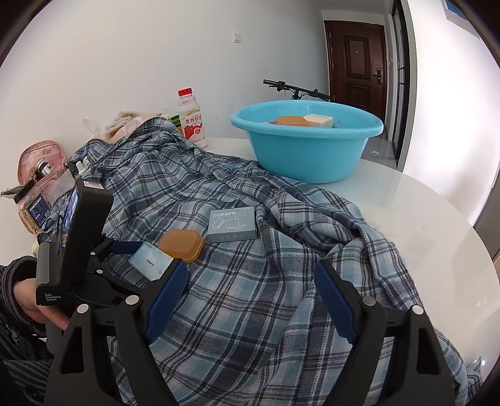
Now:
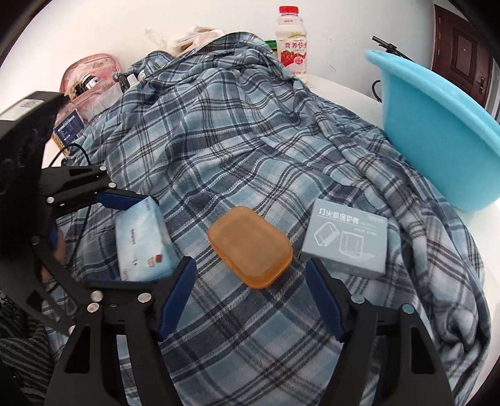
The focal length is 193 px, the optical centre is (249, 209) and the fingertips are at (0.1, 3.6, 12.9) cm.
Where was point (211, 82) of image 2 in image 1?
[141, 163]
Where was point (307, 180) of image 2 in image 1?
[207, 206]
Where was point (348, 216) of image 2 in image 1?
[229, 212]
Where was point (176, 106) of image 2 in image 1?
[123, 184]
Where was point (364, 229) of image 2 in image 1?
[239, 215]
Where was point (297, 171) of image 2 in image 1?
[201, 203]
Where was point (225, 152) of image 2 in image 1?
[160, 206]
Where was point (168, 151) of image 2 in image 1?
[127, 211]
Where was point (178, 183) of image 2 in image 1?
[137, 228]
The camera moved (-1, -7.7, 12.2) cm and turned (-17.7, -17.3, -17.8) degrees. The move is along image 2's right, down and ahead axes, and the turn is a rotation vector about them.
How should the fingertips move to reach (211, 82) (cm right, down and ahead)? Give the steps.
Match in image 1: (141, 163)
Lens distortion: too large to triangulate
Estimated depth ≈ 22.2 cm
Right of the camera ≈ -5.3 cm
Down from the camera ≈ -17.7 cm
From the fingertips = (right, down, depth) - fingertips = (-5.3, -17.7, 22.2) - (0.1, 3.6, 12.9) = (-5.4, -21.3, 9.3) cm
Would closing now pinch that exact spot? no
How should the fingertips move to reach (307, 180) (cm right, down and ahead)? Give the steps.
Match in image 1: (207, 206)
Lens distortion: small
Corrected for the turn = (207, 206) rotated by (17.7, 17.3, 17.8) degrees = (277, 141)
Shift in y = 141 - 180 = -39 px
Pixels from centre = 141 - 209 = -68 px
Depth = (focal length × move down - pixels from centre × move ahead) / shift = (193 × (-7.7) - (-68) × 12.2) / (-39) = (-1486.1 - (-829.6)) / (-39) = -656.5 / (-39) = 16.8 cm
Right of the camera ≈ 5.3 cm
Down from the camera ≈ -2.7 cm
From the fingertips = (right, down, depth) - fingertips = (5.3, -2.7, 16.8) - (0.1, 3.6, 12.9) = (5.2, -6.3, 3.9) cm
Would closing now pinch that exact spot? no
